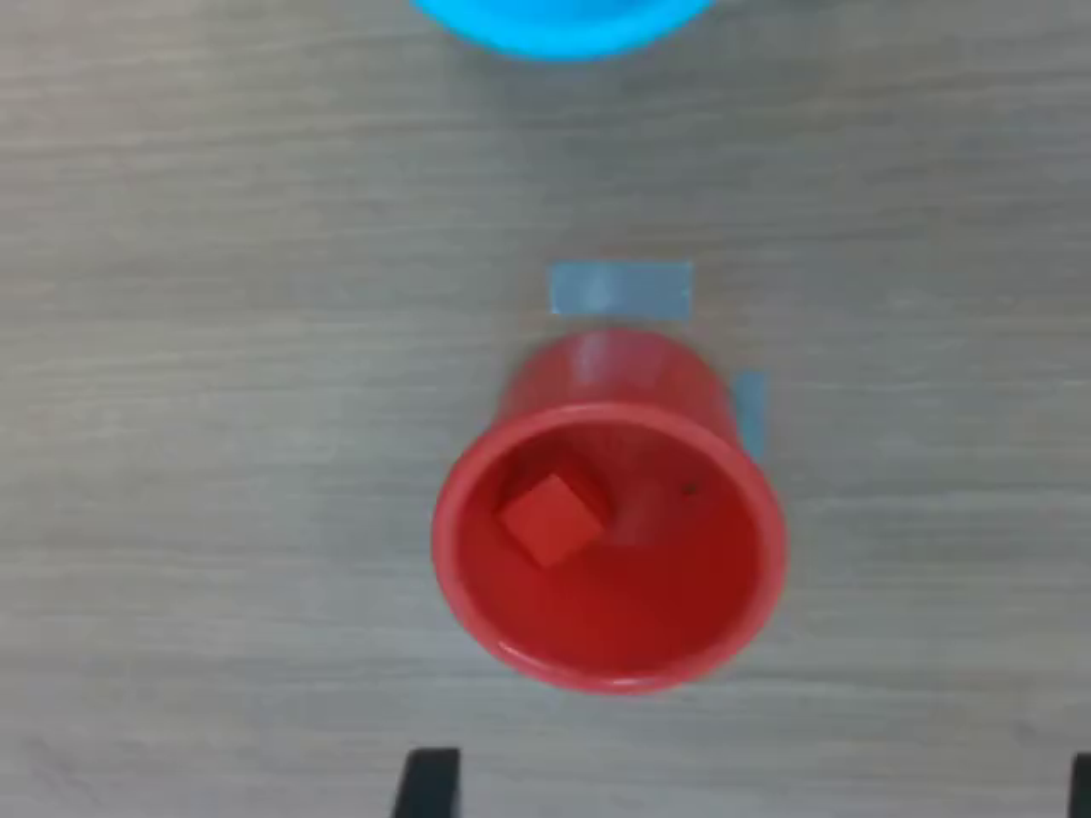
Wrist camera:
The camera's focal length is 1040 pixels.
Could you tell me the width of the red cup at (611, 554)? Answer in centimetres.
9.2
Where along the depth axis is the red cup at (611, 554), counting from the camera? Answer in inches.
13.6
